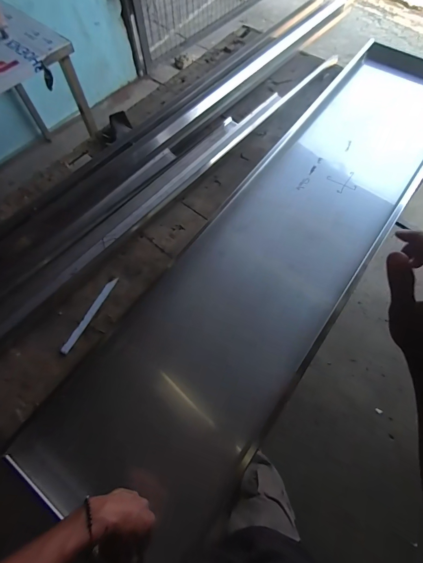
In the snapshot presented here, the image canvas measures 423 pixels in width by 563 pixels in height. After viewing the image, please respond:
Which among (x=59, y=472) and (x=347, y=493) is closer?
(x=59, y=472)

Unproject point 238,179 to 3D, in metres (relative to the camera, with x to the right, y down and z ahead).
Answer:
(0.083, -0.312, 0.902)

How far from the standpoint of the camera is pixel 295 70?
1.085 meters

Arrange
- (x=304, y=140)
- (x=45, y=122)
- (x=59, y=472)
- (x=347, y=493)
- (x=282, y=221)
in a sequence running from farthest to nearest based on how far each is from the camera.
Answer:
(x=45, y=122) → (x=347, y=493) → (x=304, y=140) → (x=282, y=221) → (x=59, y=472)

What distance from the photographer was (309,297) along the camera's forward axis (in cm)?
70.4

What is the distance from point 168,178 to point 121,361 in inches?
21.07

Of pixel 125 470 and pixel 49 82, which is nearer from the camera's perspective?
pixel 125 470

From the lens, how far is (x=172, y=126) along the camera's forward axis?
3.141 ft

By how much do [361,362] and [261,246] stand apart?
3.262ft

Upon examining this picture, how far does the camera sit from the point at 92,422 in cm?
66.8

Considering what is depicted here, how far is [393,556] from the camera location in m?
1.123

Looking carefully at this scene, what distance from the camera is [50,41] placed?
3.762ft

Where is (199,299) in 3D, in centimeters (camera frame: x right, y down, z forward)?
(-2.9, 4.5, 73.3)

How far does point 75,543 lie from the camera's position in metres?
0.400

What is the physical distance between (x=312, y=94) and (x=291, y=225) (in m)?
0.580

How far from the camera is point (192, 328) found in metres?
0.722

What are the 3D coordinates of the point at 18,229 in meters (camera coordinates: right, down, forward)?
(-0.521, -0.140, 0.796)

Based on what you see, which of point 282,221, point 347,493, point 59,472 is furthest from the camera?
point 347,493

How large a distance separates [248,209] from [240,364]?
0.429 metres

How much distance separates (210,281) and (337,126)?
71.0 cm

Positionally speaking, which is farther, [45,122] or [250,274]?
[45,122]

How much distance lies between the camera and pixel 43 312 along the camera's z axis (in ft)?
2.358

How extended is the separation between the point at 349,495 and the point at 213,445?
1.064 metres
